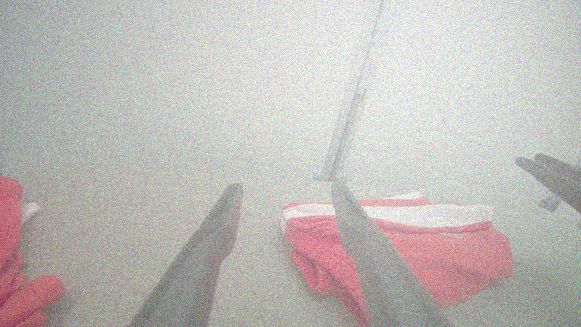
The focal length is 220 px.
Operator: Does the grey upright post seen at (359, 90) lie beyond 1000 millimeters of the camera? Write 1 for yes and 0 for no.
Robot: 0
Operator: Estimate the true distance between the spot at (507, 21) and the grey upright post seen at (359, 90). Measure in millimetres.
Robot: 415 millimeters
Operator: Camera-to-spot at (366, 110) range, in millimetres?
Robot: 630 millimeters
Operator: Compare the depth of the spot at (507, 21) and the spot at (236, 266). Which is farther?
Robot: the spot at (507, 21)
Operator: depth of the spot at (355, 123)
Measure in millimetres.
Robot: 645 millimeters
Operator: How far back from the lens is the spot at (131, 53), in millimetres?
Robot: 484 millimeters
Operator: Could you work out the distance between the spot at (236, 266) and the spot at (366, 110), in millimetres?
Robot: 563 millimeters
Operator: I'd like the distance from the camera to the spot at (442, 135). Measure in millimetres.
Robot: 688 millimeters
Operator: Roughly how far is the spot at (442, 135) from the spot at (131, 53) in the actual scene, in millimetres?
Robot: 865 millimeters
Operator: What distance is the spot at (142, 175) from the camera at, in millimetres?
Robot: 326 millimeters
